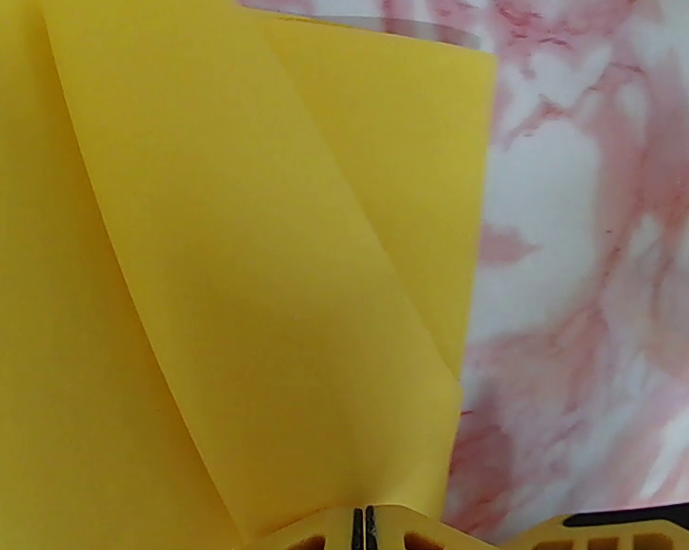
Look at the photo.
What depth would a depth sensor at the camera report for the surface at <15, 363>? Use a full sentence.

From the viewpoint of this photo, the surface at <15, 363> is 7.1 centimetres away.

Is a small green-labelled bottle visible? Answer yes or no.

No

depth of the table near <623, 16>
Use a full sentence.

By my estimate, the table near <623, 16> is 13.2 centimetres from the camera.

